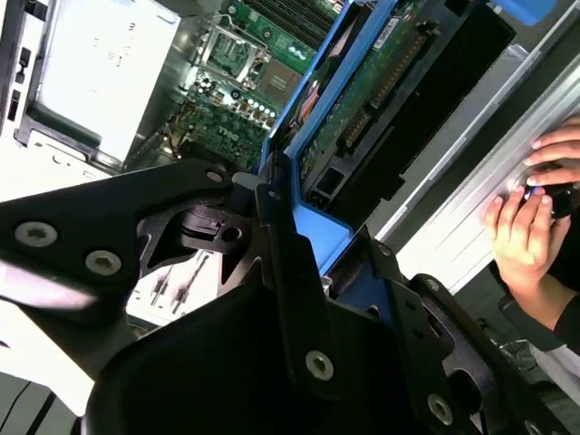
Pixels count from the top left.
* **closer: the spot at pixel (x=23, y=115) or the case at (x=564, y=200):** The spot at pixel (x=23, y=115)
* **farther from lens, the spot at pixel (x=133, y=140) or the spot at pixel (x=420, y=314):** The spot at pixel (x=133, y=140)
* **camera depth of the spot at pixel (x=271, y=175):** 5.5 inches
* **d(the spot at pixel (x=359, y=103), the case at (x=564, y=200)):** 18.7 inches
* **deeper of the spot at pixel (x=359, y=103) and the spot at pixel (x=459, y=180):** The spot at pixel (x=459, y=180)
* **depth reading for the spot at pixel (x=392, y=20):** 4.8 inches
